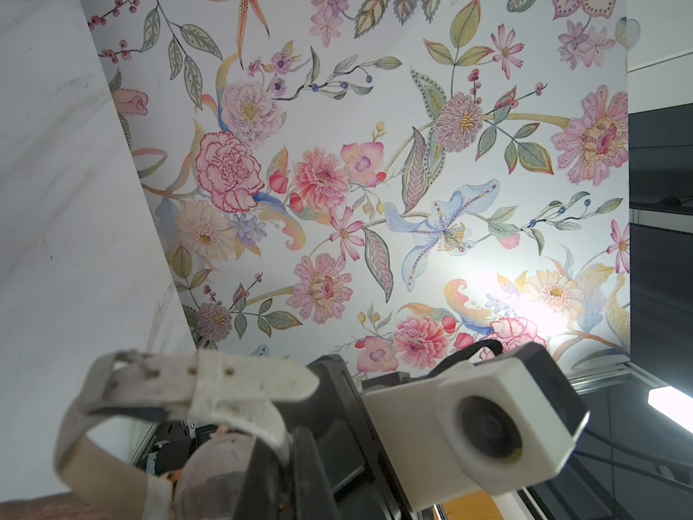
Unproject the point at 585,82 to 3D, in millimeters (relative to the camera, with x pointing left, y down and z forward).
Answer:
(-441, -314, 704)

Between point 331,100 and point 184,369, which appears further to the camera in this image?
point 331,100

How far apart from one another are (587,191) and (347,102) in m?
0.51

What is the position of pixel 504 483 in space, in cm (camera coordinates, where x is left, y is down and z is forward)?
(-5.0, 6.8, 11.7)

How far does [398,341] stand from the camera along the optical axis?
0.78 m

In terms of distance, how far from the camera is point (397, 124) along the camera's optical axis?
67.6 centimetres

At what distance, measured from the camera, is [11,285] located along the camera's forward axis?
0.27 meters

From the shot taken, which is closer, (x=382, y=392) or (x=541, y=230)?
(x=382, y=392)

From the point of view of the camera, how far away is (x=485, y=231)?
74.7cm

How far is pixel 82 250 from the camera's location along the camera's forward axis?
14.77 inches

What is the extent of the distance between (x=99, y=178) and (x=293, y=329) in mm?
465

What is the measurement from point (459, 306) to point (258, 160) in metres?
0.53

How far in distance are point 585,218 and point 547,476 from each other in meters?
0.79

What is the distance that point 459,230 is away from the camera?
740 millimetres

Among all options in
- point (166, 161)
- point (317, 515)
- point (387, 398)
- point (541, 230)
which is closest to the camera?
point (317, 515)

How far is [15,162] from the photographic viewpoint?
30.3 centimetres

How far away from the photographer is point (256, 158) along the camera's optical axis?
649 mm
